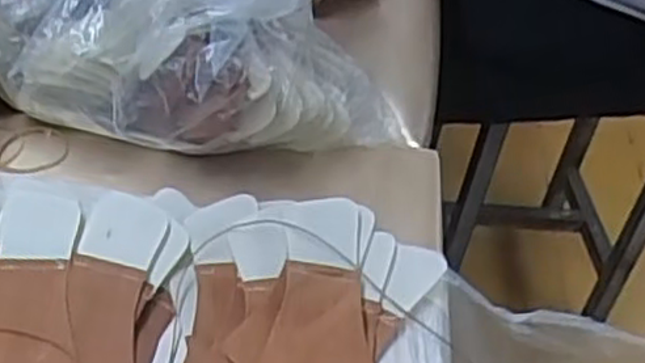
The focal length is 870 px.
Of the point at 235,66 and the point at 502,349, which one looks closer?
the point at 235,66

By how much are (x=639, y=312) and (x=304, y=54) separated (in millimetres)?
1160

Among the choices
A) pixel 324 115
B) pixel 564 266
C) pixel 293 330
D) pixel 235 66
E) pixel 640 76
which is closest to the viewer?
pixel 293 330

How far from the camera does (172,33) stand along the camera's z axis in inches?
21.03

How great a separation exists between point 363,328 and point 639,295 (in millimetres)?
1229

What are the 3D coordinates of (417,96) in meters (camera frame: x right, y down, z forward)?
(0.075, -0.069, 0.709)

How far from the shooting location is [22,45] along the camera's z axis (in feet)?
1.861

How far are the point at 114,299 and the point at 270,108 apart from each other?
15.4cm

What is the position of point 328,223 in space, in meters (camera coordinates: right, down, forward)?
(0.003, 0.025, 0.539)

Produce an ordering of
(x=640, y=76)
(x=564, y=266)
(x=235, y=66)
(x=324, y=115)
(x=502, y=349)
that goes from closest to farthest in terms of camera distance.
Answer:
(x=235, y=66) → (x=324, y=115) → (x=502, y=349) → (x=640, y=76) → (x=564, y=266)

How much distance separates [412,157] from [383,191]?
39 millimetres

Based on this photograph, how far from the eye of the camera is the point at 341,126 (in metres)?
0.607

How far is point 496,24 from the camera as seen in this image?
40.42 inches

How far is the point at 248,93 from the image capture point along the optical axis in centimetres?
54.4

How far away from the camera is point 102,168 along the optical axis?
58.5 centimetres

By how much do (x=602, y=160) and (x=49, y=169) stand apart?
58.33 inches

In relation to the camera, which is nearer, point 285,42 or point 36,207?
point 36,207

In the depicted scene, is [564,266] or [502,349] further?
[564,266]

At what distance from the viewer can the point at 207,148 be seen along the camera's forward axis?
586mm

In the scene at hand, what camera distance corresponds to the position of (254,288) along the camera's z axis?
1.634 feet

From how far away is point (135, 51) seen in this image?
1.849 ft

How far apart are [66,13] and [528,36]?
623mm

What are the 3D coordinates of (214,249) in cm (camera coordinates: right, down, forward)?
(-6.5, 4.1, 52.3)
